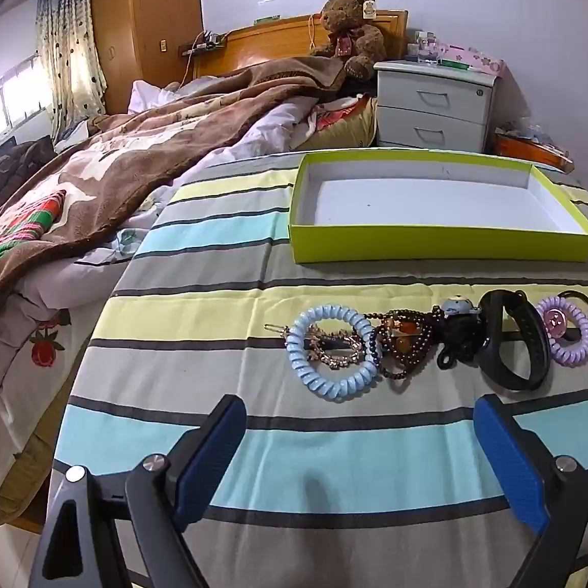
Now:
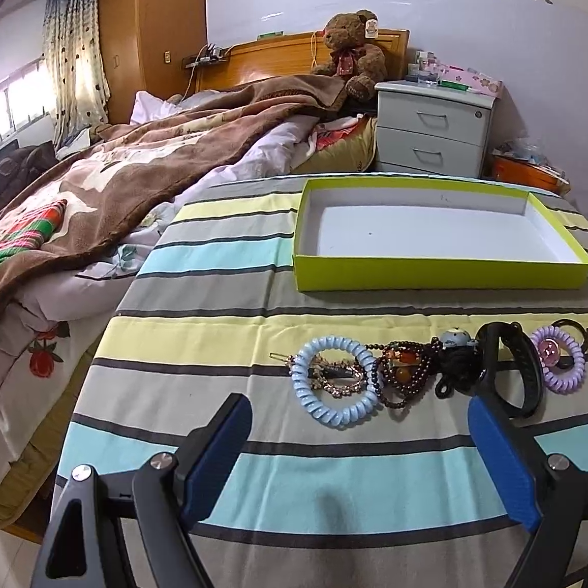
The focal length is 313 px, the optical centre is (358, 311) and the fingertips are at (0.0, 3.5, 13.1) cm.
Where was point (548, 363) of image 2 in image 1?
[554, 334]
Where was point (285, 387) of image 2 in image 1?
[281, 359]
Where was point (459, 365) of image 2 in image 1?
[462, 333]
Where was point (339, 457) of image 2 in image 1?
[336, 431]
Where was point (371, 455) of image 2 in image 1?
[370, 428]
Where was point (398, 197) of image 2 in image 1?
[398, 170]
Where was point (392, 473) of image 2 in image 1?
[392, 448]
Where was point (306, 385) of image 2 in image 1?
[302, 356]
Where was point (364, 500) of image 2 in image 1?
[363, 476]
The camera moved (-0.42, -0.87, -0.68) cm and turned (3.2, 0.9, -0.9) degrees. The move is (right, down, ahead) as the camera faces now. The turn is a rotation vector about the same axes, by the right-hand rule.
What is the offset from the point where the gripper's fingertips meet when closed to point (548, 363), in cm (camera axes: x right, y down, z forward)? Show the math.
In image 1: (554, 334)
Lens distortion: too large to triangulate
Depth ≈ 19.0 cm
Right of the camera ≈ 13.4 cm
Down from the camera ≈ 3.7 cm
Offset = (right, down, depth) - fingertips = (13.4, 3.7, 19.0) - (0.0, 3.5, 13.1) = (13.4, 0.2, 5.9) cm
Between the fingers? no
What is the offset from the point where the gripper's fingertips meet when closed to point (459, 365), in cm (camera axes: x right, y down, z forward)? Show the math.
In image 1: (462, 333)
Lens distortion: too large to triangulate
Depth ≈ 18.0 cm
Right of the camera ≈ 6.1 cm
Down from the camera ≈ 3.2 cm
Offset = (right, down, depth) - fingertips = (6.1, 3.2, 18.0) - (0.0, 3.5, 13.1) = (6.1, -0.3, 4.9) cm
Between the fingers? no
